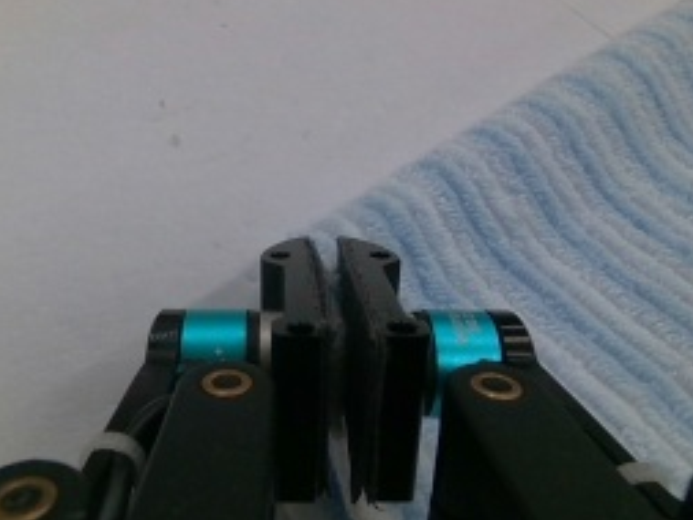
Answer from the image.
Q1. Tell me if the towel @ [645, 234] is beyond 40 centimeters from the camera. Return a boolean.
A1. false

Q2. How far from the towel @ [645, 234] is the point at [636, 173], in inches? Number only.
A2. 0.9

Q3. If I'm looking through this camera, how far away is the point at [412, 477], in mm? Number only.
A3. 82

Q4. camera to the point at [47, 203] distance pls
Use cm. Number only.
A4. 12.0

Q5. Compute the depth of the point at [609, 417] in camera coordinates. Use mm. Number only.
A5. 108

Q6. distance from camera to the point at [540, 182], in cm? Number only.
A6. 14.3

